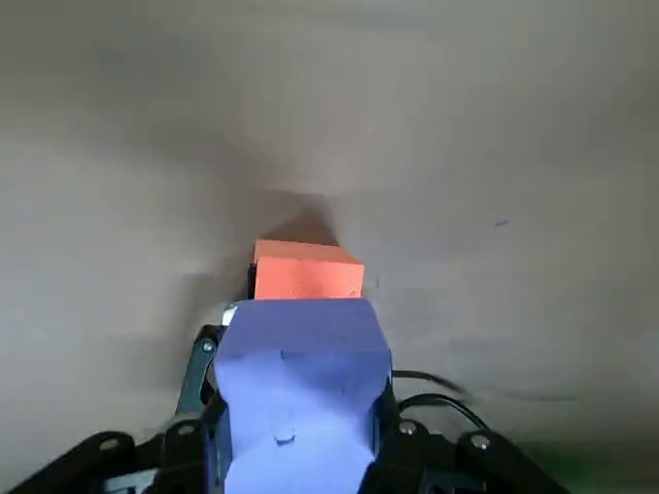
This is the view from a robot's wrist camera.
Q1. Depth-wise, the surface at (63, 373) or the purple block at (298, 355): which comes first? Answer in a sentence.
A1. Comparing how far the surface at (63, 373) and the purple block at (298, 355) are from the camera, the nearer is the purple block at (298, 355).

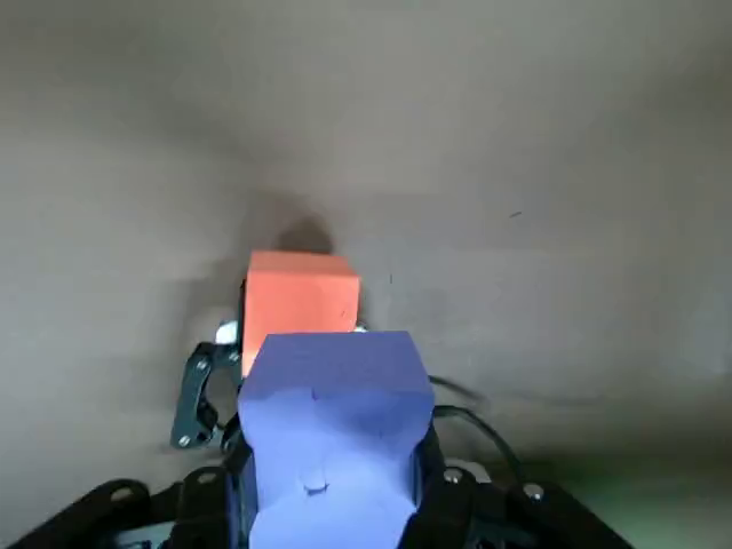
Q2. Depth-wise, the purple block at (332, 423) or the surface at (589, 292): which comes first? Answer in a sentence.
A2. Comparing how far the purple block at (332, 423) and the surface at (589, 292) are from the camera, the nearer is the purple block at (332, 423).

